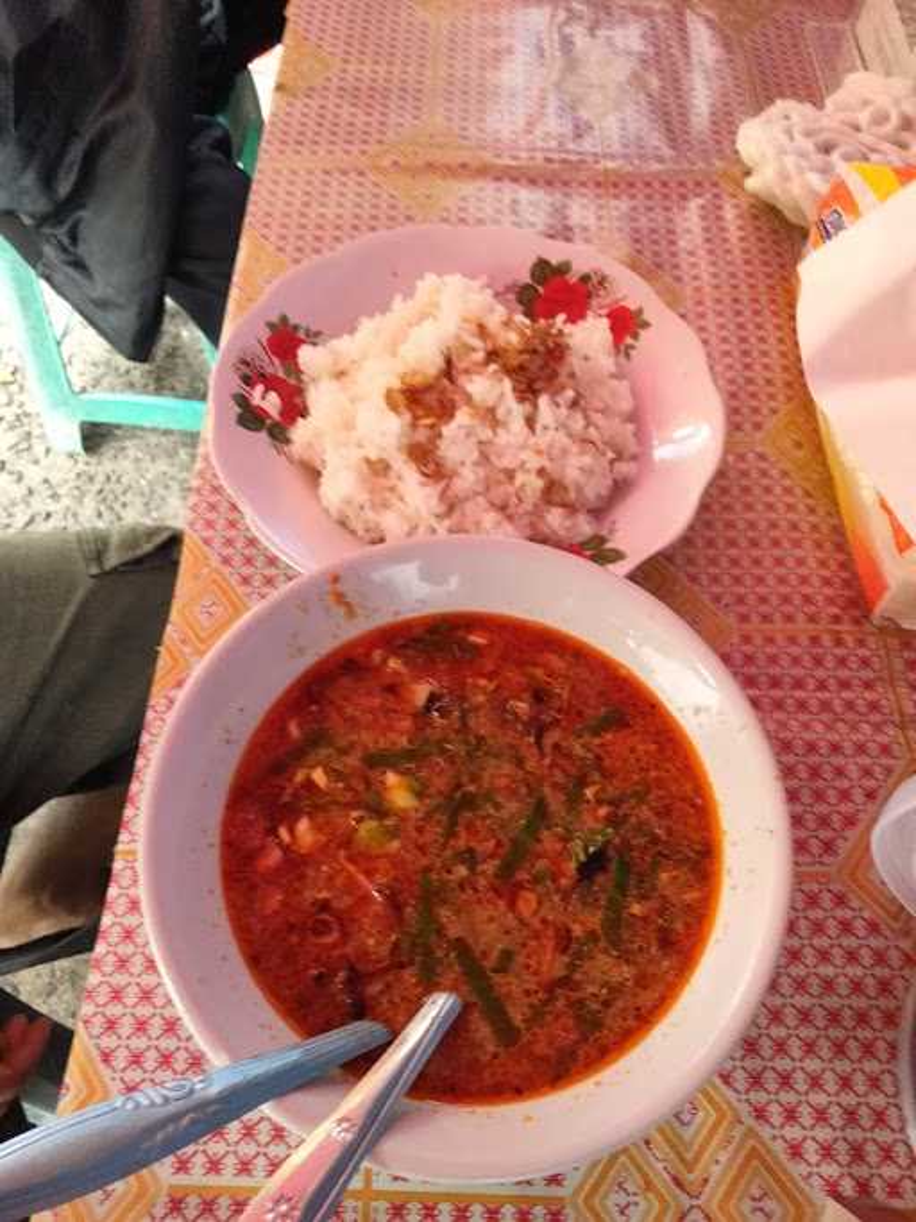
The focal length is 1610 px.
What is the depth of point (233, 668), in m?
0.50
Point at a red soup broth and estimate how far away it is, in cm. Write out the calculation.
Position in the image: (473, 850)
Endpoints: (244, 757), (705, 940)
Apparent size = sqrt((705 - 244)^2 + (940 - 757)^2) = 496 px
Actual size: about 15.3 cm
Distance = focal length * actual size / apparent size = 1610 * 15.3 / 496 = 49.7 cm
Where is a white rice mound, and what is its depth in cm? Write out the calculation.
Position in the image: (474, 439)
Endpoints: (310, 407), (636, 446)
Apparent size = sqrt((636 - 310)^2 + (446 - 407)^2) = 328 px
Actual size: about 11.9 cm
Distance = focal length * actual size / apparent size = 1610 * 11.9 / 328 = 58.4 cm
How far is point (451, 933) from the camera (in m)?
0.49
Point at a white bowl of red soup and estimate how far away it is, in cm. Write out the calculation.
Position in the image: (469, 845)
Endpoints: (185, 695), (759, 995)
Apparent size = sqrt((759 - 185)^2 + (995 - 695)^2) = 648 px
Actual size: about 19.9 cm
Distance = focal length * actual size / apparent size = 1610 * 19.9 / 648 = 49.4 cm
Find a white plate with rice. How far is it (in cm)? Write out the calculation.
Position in the image: (464, 401)
Endpoints: (213, 394), (721, 405)
Apparent size = sqrt((721 - 213)^2 + (405 - 394)^2) = 508 px
Actual size: about 18.7 cm
Distance = focal length * actual size / apparent size = 1610 * 18.7 / 508 = 59.3 cm
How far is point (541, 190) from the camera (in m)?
0.75
